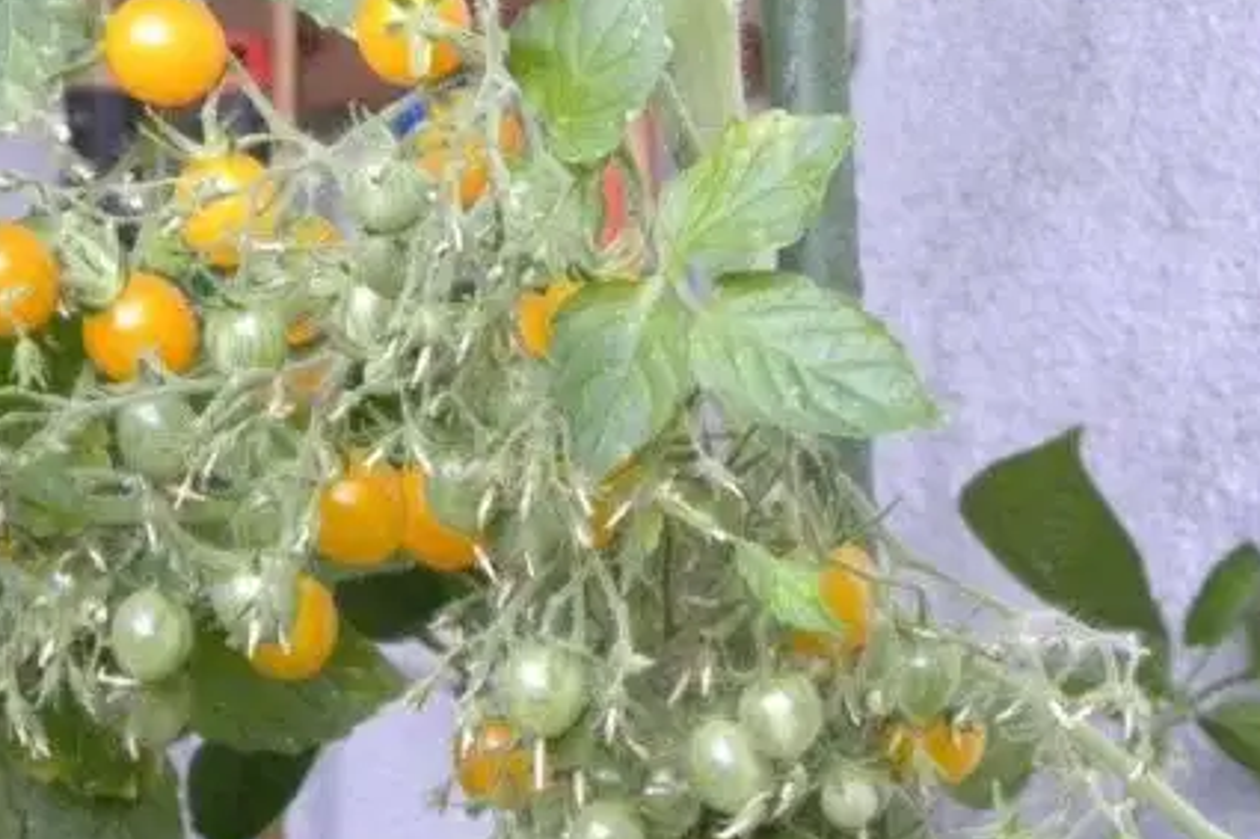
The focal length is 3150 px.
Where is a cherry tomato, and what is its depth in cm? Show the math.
Position in the image: (164, 48)
Endpoints: (108, 28), (223, 69)
Apparent span = sqrt((223 - 108)^2 + (69 - 28)^2) = 122 px
Real span: about 1.9 cm
Depth = focal length * real span / apparent span = 3150 * 1.9 / 122 = 49.1 cm
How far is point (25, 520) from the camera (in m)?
0.476
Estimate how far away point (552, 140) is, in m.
0.463
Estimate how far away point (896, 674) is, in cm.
46.1
